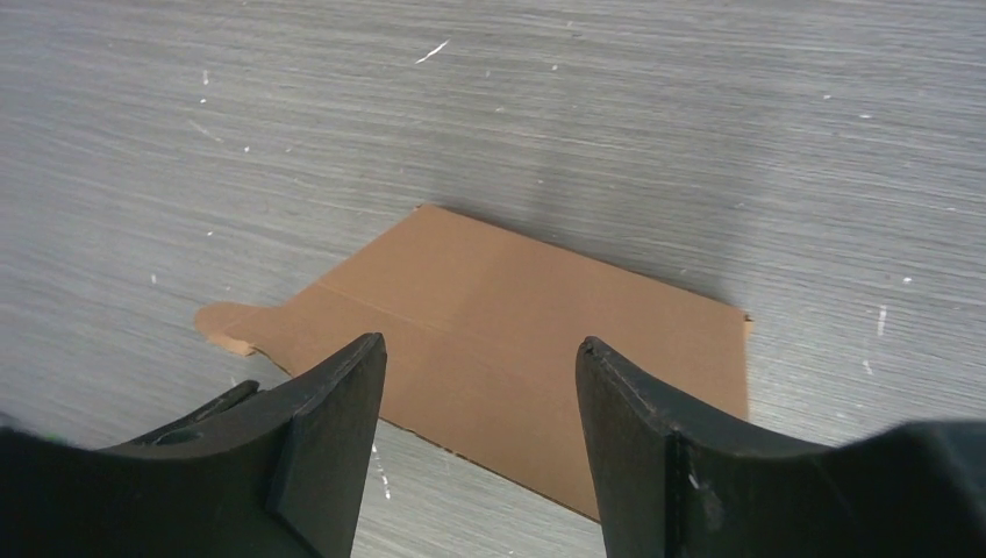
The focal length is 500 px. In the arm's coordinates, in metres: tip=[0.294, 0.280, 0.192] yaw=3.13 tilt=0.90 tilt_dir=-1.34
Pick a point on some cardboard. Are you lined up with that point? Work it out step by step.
Cardboard: pixel (484, 301)
Spot straight below the gripper: (561, 310)
Offset right in the image: about -0.027 m
Offset up in the image: about 0.009 m
Image right, in the arm's axes = (cos(yaw), sin(yaw)) = (cos(3.13), sin(3.13)) = (-1.000, 0.012)
Image up, in the arm's axes = (-sin(yaw), cos(yaw)) = (-0.012, -1.000)
Move = offset right * image right + offset up * image up = -0.027 * (-1.000, 0.012) + 0.009 * (-0.012, -1.000) = (0.027, -0.009) m
Goal = tip + move = (0.294, 0.280) + (0.027, -0.009) = (0.321, 0.271) m
Length of the move = sqrt(0.027^2 + (-0.009)^2) = 0.028 m
Lined up (within 0.02 m)? 0.028 >= 0.02, so no
